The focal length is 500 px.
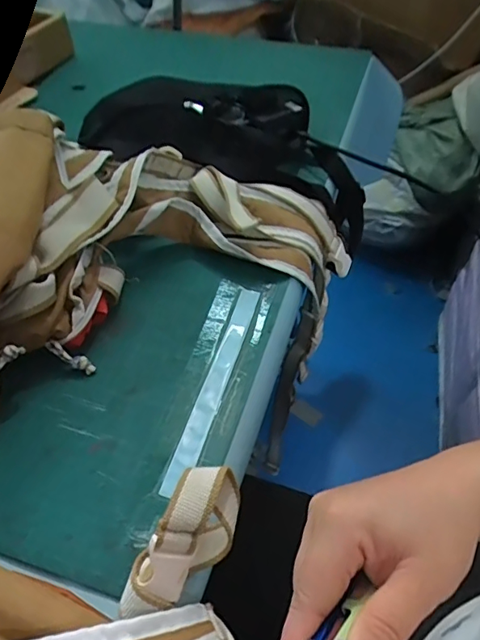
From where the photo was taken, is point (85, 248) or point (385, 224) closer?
point (85, 248)

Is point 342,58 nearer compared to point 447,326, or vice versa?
point 342,58

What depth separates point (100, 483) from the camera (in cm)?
36.6

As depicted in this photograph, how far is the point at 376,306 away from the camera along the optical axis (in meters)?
1.48

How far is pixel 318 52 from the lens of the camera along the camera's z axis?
73.5 centimetres

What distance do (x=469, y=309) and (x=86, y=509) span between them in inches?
39.13

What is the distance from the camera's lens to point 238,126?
576 mm

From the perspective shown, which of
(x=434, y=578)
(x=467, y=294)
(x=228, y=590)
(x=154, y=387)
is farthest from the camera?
(x=467, y=294)

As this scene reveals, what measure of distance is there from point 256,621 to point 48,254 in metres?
0.43

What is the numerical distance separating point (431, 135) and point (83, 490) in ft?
4.33

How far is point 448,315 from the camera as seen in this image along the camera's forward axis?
1304 mm

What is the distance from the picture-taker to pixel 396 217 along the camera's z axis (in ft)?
4.70

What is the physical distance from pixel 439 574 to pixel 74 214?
39.7 cm

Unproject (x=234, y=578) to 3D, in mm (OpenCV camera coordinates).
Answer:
(-6, 283, 544)

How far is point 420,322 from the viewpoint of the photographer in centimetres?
143.9

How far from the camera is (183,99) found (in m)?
0.60

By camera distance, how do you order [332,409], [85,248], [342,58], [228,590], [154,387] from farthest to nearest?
[332,409] > [342,58] > [228,590] > [85,248] > [154,387]

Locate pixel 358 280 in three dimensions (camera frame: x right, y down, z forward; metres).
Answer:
(0.358, -0.119, 1.500)

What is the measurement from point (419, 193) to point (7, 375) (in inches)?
47.04

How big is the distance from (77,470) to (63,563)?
65 millimetres

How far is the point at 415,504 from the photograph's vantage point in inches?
9.71

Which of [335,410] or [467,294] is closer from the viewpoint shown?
[467,294]

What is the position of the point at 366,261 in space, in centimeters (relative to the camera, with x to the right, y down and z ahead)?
(38.8, -18.0, 152.2)
